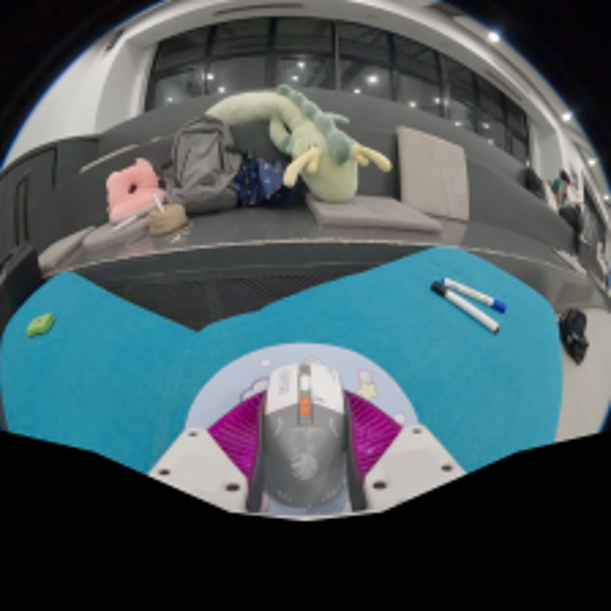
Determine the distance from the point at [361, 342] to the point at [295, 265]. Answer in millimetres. 367 mm
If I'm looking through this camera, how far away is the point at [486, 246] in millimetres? 683 mm
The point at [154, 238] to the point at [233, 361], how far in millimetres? 626 mm
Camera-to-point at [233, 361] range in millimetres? 243 mm
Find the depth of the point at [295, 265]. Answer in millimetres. 598 mm
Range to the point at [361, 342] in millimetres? 271 mm
